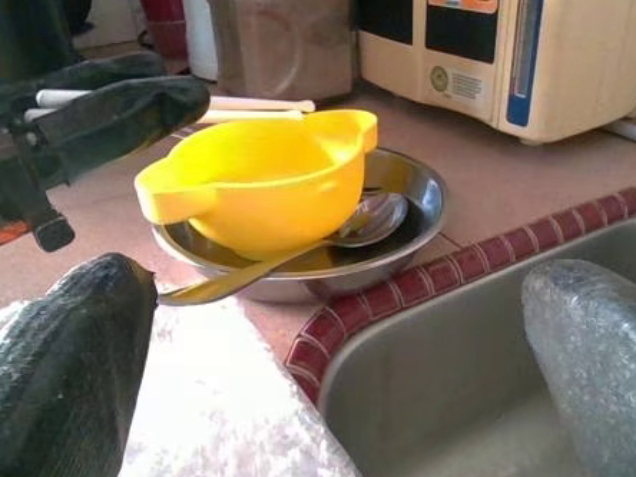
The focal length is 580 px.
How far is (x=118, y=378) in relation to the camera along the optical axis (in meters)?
0.077

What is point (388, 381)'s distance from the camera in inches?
12.22

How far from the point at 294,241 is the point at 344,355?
0.205 feet

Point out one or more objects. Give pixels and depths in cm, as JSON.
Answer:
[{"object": "brass-coloured spoon", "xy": [217, 287], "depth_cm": 24.7}, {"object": "shallow metal bowl", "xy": [417, 201], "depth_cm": 33.5}]

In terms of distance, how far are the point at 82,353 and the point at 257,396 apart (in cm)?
13.4

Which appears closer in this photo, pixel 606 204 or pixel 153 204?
pixel 153 204

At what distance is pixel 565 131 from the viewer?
0.390 m

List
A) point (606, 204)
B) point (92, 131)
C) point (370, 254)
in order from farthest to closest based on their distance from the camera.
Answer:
point (606, 204)
point (370, 254)
point (92, 131)

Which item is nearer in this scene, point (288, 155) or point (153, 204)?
point (153, 204)

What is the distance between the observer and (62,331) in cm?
6.9

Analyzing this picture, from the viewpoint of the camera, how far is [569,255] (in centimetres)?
34.8

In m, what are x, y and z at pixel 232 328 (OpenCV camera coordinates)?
(-0.034, 0.036, 0.227)

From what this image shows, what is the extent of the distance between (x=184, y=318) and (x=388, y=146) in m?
0.272

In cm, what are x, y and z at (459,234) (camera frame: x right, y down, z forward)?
(8.4, -0.3, 34.0)

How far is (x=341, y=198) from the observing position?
292 millimetres

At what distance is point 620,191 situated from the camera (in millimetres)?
370

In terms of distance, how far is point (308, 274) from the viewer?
0.272 metres

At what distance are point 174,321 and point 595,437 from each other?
0.178m
